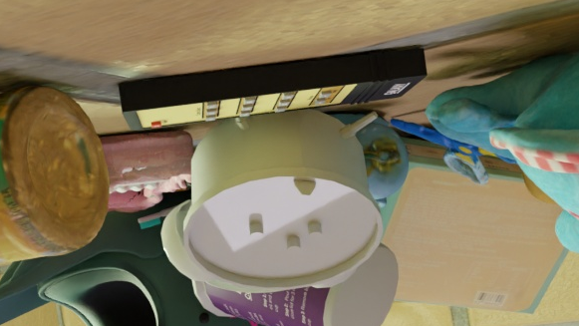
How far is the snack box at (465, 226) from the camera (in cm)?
77.3
